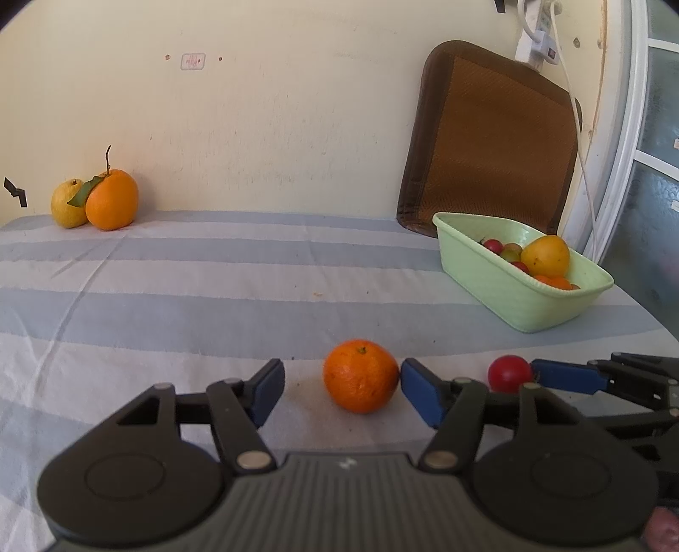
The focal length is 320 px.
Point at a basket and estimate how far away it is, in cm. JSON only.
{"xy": [522, 297], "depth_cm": 22.4}
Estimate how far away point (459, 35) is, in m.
0.341
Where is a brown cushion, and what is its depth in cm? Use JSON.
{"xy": [488, 140], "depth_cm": 42.9}
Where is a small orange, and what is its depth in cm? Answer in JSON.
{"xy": [359, 376], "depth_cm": 14.7}
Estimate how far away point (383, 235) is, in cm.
40.5
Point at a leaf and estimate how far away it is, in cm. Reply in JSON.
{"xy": [85, 192], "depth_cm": 28.0}
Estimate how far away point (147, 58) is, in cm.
27.7
